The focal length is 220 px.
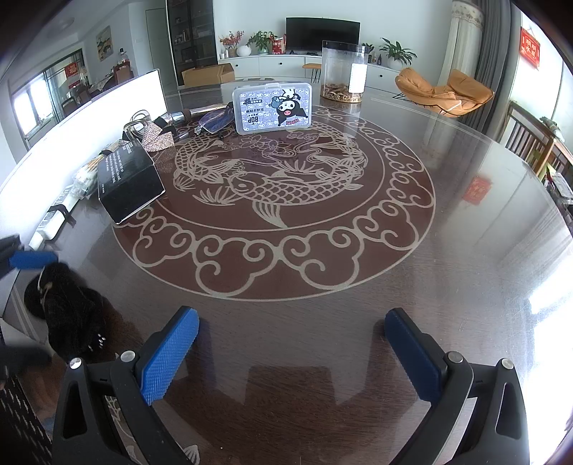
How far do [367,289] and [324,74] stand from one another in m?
0.39

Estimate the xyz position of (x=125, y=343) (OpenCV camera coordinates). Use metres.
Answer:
(-0.102, 0.061, 0.098)

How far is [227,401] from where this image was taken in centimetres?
8.6

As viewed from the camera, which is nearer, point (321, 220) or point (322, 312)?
point (322, 312)

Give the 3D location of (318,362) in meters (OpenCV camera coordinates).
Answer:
(0.014, 0.059, 0.100)

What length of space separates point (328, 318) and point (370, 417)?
0.199ft

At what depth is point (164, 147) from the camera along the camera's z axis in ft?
0.75

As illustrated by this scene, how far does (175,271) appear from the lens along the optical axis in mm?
129

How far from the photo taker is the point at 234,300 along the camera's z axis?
0.12m

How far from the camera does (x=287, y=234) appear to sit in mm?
147

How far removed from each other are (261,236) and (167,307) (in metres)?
0.08

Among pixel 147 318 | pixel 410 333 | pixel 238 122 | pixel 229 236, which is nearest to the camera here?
pixel 410 333

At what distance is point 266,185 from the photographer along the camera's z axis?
0.581 ft

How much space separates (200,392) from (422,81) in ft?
7.70

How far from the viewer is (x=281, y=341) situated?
0.11m

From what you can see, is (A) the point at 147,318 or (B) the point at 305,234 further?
(B) the point at 305,234

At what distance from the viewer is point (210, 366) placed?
0.10 meters
